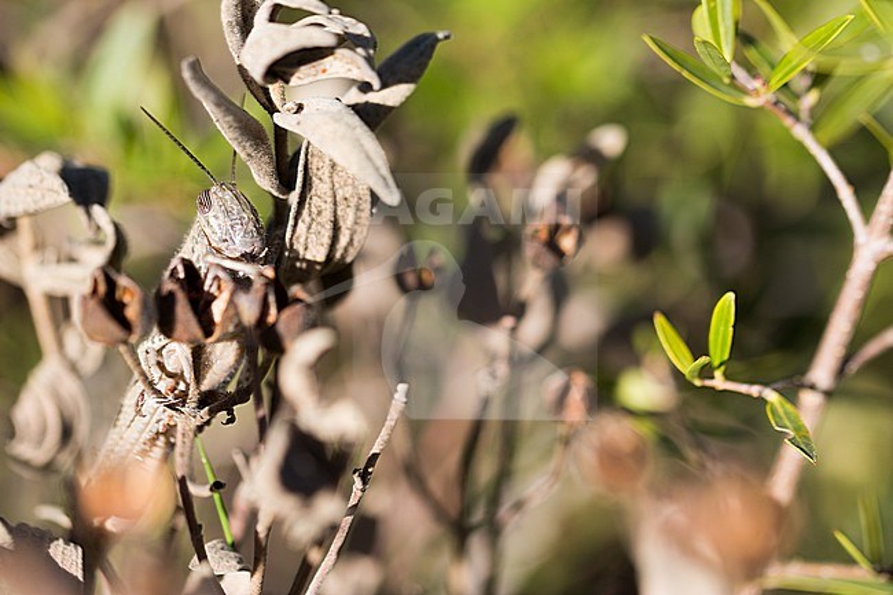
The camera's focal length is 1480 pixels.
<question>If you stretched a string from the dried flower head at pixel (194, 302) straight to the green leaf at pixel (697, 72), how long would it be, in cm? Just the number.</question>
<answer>7.9</answer>
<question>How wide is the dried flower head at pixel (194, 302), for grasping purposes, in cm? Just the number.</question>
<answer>1.0</answer>
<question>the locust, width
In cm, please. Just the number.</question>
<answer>1.2</answer>
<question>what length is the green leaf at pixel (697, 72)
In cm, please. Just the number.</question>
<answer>1.8</answer>
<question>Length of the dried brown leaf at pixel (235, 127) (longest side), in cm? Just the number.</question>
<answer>2.1</answer>
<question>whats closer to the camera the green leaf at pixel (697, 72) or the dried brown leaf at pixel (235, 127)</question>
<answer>dried brown leaf</answer>
